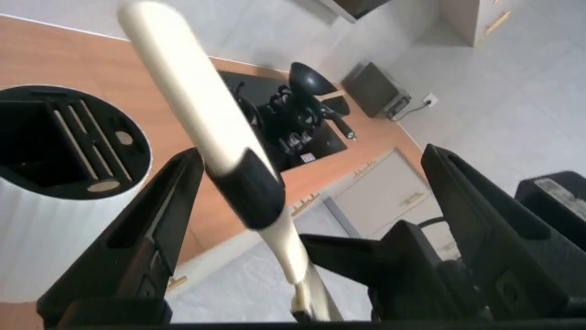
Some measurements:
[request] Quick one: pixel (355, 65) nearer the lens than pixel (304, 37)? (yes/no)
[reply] no
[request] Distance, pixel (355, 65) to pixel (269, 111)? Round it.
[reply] 1.0 m
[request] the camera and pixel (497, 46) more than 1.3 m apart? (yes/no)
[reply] yes
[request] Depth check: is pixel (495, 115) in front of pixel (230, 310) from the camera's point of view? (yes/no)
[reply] no
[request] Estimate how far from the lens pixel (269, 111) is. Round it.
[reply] 1.0 m
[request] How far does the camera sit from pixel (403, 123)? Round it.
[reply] 2.0 m
